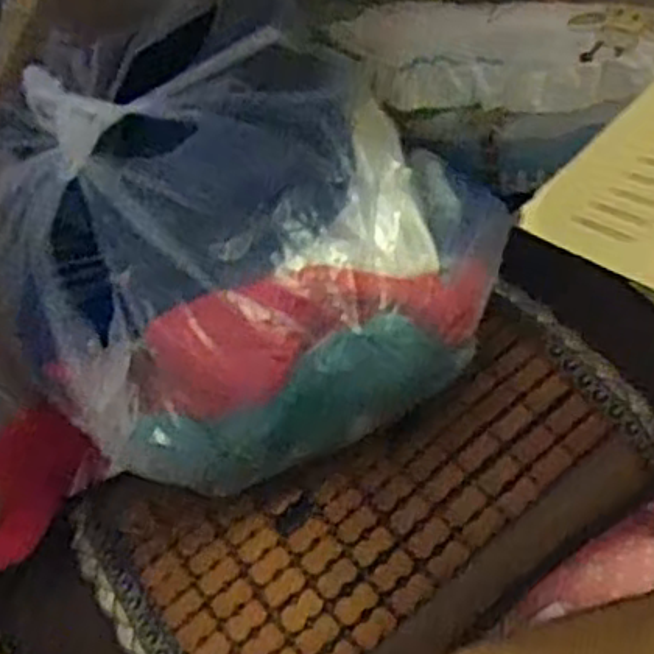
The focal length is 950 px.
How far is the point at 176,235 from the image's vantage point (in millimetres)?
576

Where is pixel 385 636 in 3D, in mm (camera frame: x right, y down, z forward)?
(38, 200, 616)

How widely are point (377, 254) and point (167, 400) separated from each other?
0.519 feet

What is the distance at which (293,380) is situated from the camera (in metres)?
0.585

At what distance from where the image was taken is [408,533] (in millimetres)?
638

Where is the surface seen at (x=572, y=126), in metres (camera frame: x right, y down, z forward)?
(0.188, -0.154, 0.714)

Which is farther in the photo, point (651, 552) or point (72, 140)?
point (651, 552)

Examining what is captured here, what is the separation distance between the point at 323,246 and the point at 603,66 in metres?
0.257

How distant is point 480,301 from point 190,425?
0.732 feet

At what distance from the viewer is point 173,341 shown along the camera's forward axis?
1.910ft

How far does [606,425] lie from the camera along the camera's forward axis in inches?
25.15

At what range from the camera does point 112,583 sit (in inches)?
26.97

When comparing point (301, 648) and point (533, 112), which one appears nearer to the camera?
point (301, 648)

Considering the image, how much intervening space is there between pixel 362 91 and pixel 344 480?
27.1 cm

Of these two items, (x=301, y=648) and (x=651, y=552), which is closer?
(x=301, y=648)

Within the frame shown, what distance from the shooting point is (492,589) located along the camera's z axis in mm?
622

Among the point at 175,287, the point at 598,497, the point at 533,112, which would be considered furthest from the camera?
the point at 533,112

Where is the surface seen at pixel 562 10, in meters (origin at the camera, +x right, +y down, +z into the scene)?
(0.165, -0.223, 0.652)

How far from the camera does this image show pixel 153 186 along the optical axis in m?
0.583

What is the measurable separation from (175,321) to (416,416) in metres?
0.202

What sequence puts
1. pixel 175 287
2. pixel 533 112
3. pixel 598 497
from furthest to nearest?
pixel 533 112 → pixel 598 497 → pixel 175 287

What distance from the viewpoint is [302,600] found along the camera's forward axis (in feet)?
2.075

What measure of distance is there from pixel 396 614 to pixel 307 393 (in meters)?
0.159
